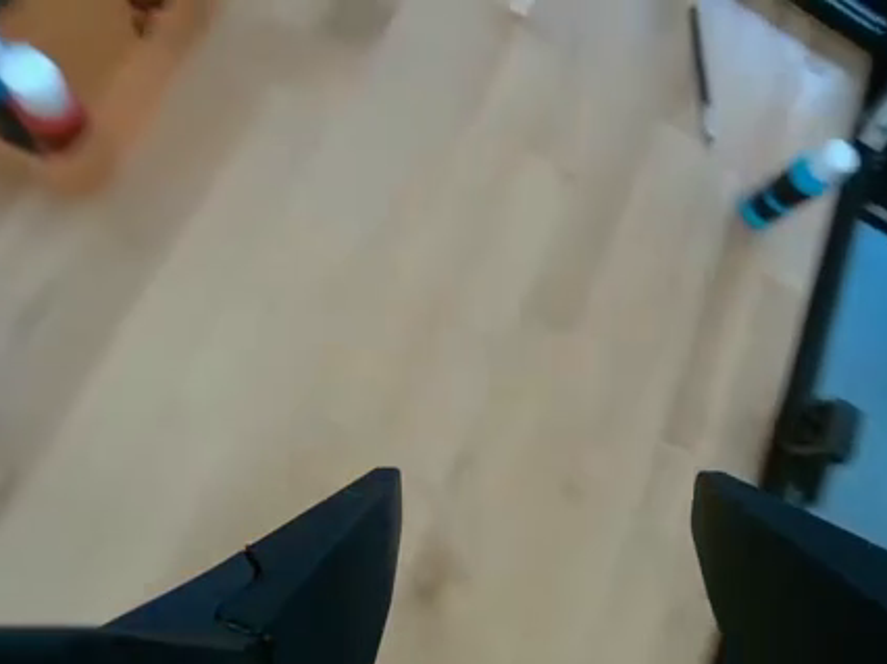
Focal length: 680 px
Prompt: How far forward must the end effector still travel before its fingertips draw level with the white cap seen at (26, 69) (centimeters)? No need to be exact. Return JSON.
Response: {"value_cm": 29}

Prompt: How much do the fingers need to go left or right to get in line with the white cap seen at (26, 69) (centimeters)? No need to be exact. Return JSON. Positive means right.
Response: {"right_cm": -25}

